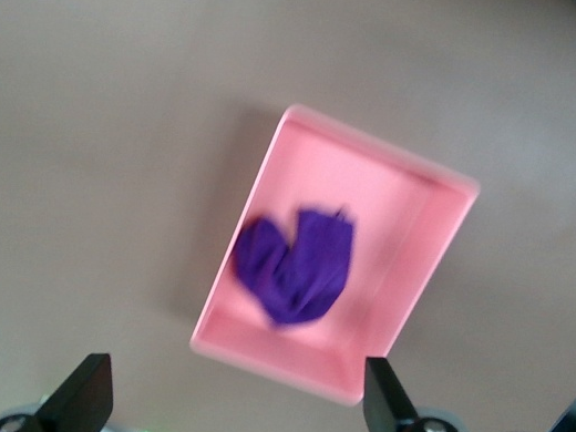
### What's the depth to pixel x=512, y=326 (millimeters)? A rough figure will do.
Maybe 665 millimetres.

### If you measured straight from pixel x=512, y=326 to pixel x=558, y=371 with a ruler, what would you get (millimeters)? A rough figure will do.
Best guess: 117 millimetres.

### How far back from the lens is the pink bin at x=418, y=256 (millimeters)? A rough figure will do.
About 569 millimetres from the camera.

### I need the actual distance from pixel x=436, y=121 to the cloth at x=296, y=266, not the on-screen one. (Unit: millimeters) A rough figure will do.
It comes to 268 millimetres.

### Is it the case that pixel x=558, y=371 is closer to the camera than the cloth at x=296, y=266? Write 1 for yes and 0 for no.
0

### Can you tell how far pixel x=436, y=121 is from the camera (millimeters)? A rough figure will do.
572 millimetres or so.

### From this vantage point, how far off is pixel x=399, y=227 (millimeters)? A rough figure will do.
Roughly 613 millimetres.

